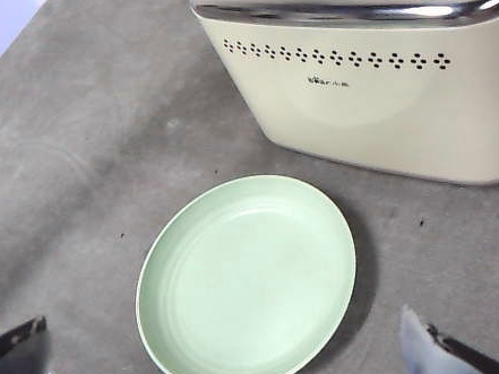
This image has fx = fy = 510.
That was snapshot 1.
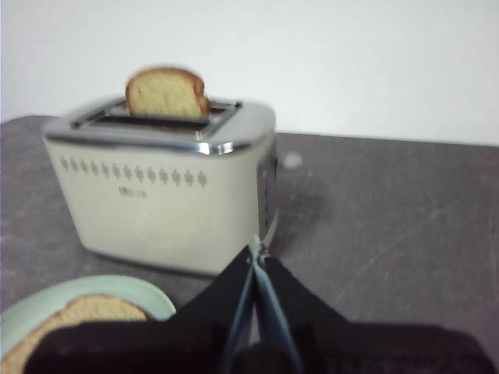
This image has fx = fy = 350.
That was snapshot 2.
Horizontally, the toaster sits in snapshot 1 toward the right.
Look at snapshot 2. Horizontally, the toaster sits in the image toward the left.
